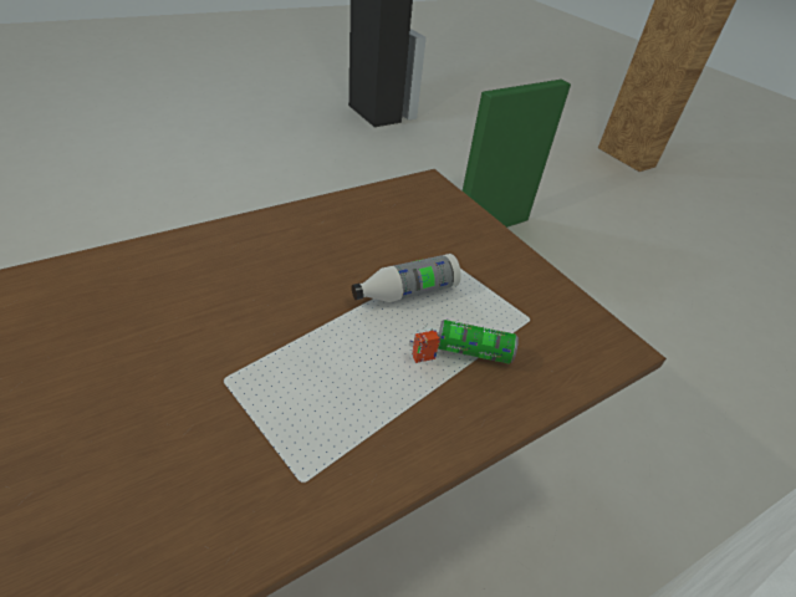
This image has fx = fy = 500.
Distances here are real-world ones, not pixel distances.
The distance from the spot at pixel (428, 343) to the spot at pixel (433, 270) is 17.5cm.
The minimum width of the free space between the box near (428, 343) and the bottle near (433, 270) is 11.7cm.
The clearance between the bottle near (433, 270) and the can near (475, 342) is 8.8cm.
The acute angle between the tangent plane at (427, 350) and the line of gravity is 0 deg.
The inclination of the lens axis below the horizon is 43 deg.
